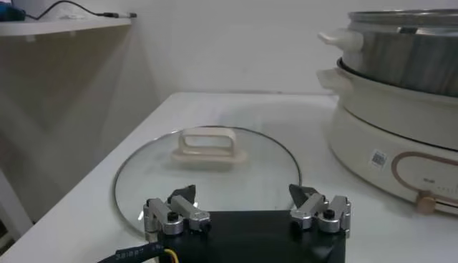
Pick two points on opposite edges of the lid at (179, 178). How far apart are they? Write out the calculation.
Actual span ≈ 28.5 cm
Edges: (113, 190), (294, 159)
Apparent span = √((294 − 113)² + (190 − 159)²) = 184 px
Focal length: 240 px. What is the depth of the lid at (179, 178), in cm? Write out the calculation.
Depth = focal length × actual span / apparent span = 240 × 28.5 / 184 = 37.2 cm
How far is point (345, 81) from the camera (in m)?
0.329
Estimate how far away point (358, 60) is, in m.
0.309
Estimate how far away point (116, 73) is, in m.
0.717
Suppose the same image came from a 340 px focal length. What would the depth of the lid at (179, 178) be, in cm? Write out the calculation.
Depth = focal length × actual span / apparent span = 340 × 28.5 / 184 = 52.7 cm
